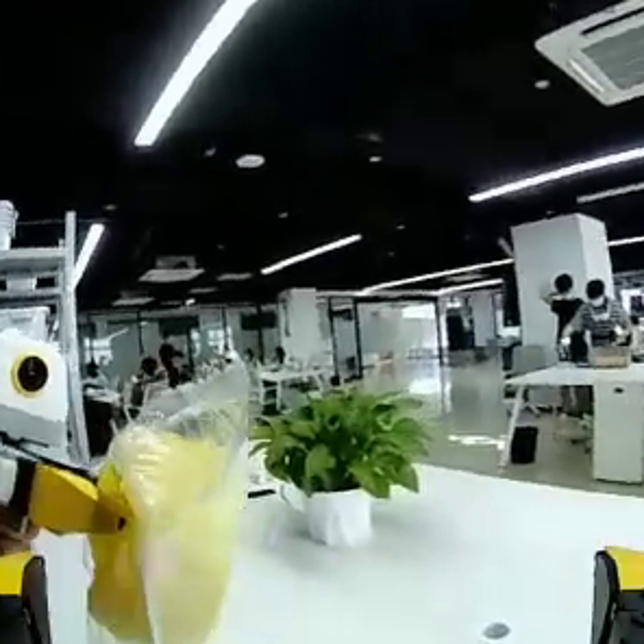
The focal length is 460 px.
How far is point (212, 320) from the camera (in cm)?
623.1
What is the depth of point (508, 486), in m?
1.16
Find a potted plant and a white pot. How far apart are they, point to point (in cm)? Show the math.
Potted plant: pixel (349, 444), depth ≈ 87.8 cm
White pot: pixel (340, 514), depth ≈ 89.6 cm
Offset in the image plane ≈ 15.0 cm
Depth offset = 89.6 - 87.8 = 1.8 cm
Straight-line distance = sqrt(offset in the image plane^2 + depth offset^2) = sqrt(15.0^2 + 1.8^2) = 15.1 cm
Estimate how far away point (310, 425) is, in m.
0.88
